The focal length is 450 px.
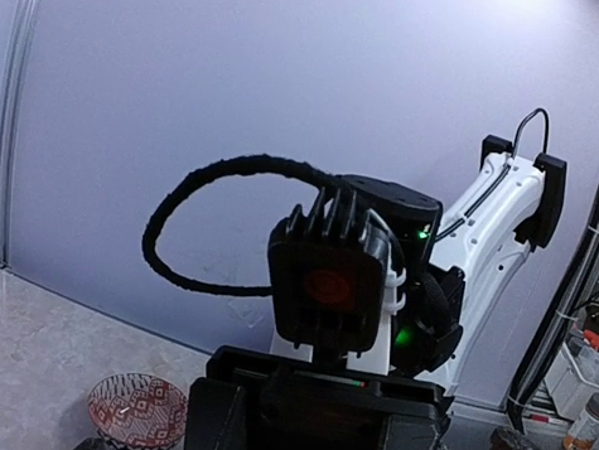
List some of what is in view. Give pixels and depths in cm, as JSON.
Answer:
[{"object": "small red-and-white patterned bowl", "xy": [138, 410], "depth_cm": 47.5}]

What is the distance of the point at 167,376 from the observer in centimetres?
58.1

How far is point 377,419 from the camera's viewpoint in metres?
0.152

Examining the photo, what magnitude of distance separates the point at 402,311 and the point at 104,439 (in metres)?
0.336

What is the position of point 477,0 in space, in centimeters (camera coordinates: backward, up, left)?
(-56.0, 32.9, -25.8)

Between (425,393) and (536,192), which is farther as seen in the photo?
(536,192)

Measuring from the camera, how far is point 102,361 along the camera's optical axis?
1.853 ft

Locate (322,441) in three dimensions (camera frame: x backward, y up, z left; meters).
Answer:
(-0.160, -0.084, -0.009)

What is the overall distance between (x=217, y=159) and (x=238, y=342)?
310 mm

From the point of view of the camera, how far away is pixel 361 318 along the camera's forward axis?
0.136 metres

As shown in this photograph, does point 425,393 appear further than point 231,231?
No

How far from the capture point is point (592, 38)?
541 millimetres

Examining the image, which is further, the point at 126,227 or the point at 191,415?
the point at 126,227

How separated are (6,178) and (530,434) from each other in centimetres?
105.6

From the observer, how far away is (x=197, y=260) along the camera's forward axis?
0.715 m

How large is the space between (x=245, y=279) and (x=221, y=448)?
0.579 metres

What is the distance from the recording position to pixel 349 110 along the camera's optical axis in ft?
2.056

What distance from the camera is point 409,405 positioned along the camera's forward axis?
0.505 feet
